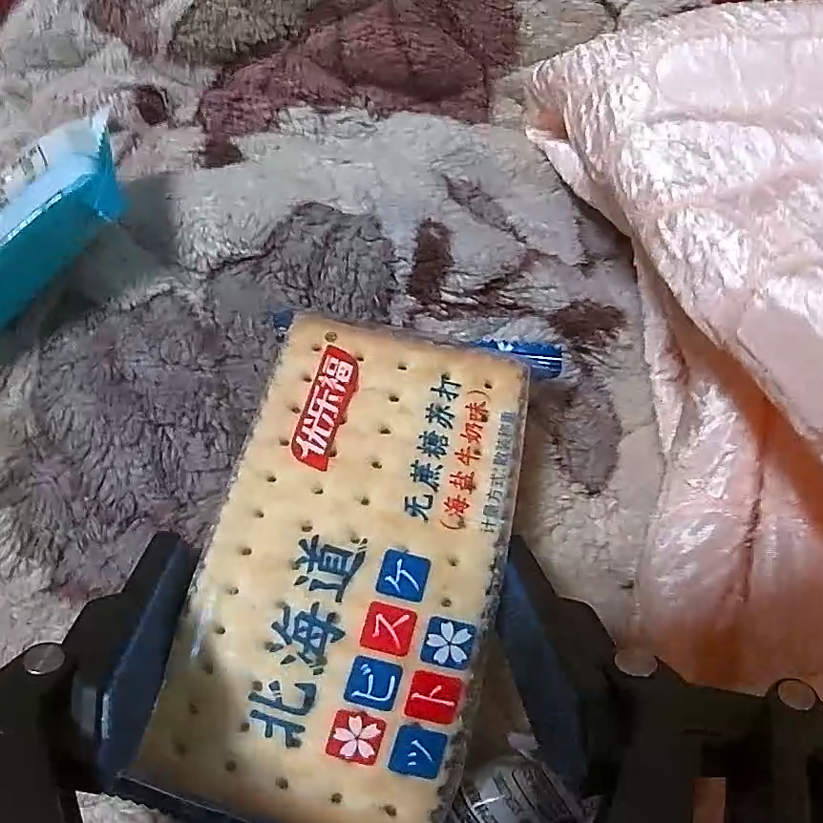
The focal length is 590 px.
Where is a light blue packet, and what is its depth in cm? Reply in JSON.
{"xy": [10, 263], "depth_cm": 12.6}
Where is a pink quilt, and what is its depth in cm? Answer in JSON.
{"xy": [822, 263], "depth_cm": 7.0}
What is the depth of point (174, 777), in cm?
8.3
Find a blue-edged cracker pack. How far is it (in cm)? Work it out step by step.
Pixel: (392, 434)
Opposite edges: (213, 536), (489, 623)
Span in the image = √((489 - 213)² + (623 - 536)²) = 289 px
Physical span ≈ 5.4 cm
Distance from the camera = focal length × physical span / span in the image = 590 × 5.4 / 289 = 11.0 cm
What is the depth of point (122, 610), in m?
0.088
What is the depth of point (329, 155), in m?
0.178
